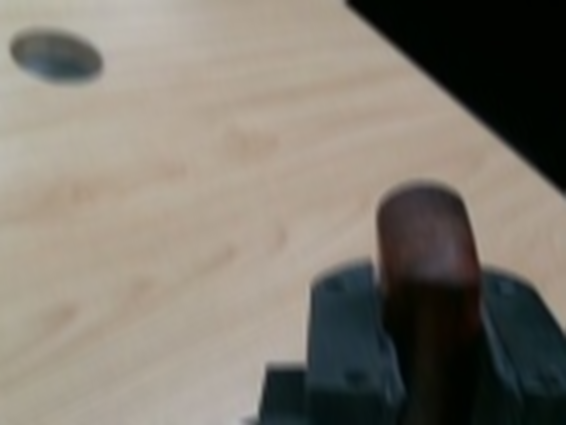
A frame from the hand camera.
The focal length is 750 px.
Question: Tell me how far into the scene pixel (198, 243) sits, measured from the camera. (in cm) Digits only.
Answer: 36.2

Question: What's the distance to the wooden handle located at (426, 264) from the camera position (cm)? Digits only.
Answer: 8.5

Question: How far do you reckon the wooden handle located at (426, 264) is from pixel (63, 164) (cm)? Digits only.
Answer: 31.7

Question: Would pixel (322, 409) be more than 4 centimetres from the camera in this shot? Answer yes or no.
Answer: yes

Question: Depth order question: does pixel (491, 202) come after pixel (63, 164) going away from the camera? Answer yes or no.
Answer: yes

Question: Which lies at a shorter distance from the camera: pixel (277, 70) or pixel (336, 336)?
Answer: pixel (336, 336)

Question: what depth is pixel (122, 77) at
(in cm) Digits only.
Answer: 44.3

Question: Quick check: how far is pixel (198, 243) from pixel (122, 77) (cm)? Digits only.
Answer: 13.2

